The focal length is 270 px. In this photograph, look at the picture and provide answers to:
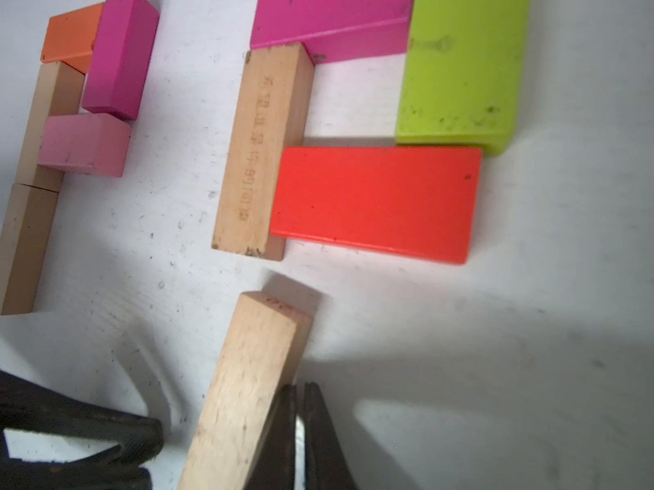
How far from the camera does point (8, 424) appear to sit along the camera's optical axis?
91mm

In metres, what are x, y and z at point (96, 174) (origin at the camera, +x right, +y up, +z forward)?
(-0.136, 0.038, 0.148)

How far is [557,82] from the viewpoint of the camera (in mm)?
87

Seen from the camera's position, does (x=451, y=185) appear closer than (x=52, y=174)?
Yes

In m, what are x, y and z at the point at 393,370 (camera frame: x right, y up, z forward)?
(0.021, -0.038, 0.092)

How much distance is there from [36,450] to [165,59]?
0.221m

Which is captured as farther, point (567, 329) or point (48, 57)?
point (48, 57)

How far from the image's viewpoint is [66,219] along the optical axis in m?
0.157

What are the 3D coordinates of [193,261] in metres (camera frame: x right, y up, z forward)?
(-0.062, -0.007, 0.121)

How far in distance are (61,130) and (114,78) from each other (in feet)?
0.160

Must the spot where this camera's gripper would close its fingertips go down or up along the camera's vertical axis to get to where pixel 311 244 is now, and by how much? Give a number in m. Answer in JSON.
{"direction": "up", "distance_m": 0.050}

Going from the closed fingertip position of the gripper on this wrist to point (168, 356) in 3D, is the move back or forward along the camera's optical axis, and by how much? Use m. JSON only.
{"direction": "forward", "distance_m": 0.025}

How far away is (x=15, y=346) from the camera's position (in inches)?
6.36

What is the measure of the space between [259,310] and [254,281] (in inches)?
0.79

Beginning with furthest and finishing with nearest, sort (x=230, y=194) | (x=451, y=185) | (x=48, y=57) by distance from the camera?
(x=48, y=57)
(x=230, y=194)
(x=451, y=185)

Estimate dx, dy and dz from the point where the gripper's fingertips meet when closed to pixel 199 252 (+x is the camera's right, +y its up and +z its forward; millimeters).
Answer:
(-50, 47, 26)

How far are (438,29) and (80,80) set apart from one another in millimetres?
214

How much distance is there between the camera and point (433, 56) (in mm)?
85

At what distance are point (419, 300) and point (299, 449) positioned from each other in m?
0.064

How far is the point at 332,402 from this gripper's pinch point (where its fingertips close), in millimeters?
11

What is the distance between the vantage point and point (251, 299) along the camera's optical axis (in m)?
0.095

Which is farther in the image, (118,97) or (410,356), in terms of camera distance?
(118,97)

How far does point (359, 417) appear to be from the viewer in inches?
3.67

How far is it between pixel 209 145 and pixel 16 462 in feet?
0.412

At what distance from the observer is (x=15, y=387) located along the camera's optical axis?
0.097 m

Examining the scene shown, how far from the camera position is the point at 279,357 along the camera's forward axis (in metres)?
0.089

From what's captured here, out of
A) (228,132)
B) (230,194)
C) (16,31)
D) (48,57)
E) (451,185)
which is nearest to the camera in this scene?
(451,185)
